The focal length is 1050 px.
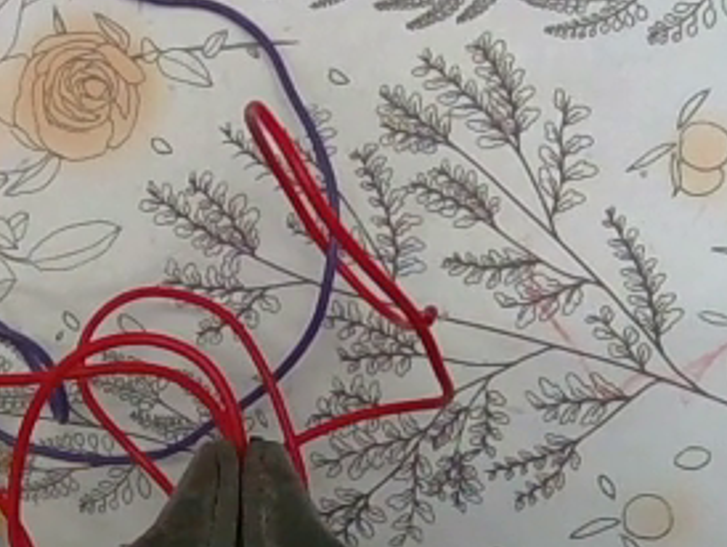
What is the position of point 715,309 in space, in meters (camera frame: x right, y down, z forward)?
(0.064, 0.007, 0.199)

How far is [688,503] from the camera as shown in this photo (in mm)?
200

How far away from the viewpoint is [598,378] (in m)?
0.201

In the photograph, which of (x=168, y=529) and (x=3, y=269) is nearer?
(x=168, y=529)

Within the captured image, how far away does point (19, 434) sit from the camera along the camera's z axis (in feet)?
0.687

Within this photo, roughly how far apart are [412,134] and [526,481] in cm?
7.0

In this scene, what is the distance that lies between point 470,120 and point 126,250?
7.3 cm

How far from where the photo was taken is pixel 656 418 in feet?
0.657

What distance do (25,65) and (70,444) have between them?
0.258 ft

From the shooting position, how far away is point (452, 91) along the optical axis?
20.2cm

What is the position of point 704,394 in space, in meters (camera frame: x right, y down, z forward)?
(0.063, 0.023, 0.199)

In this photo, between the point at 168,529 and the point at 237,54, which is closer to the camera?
the point at 168,529

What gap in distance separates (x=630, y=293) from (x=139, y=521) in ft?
0.351

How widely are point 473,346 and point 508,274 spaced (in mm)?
15

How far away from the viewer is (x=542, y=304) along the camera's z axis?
0.202 meters

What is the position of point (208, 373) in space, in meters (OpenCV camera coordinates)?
(-0.031, 0.020, 0.207)

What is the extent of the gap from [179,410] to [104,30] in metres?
0.078

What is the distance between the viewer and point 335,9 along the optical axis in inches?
8.04

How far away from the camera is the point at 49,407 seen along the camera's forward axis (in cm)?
21.1

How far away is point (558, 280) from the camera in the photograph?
20.1 cm

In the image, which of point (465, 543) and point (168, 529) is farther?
point (465, 543)
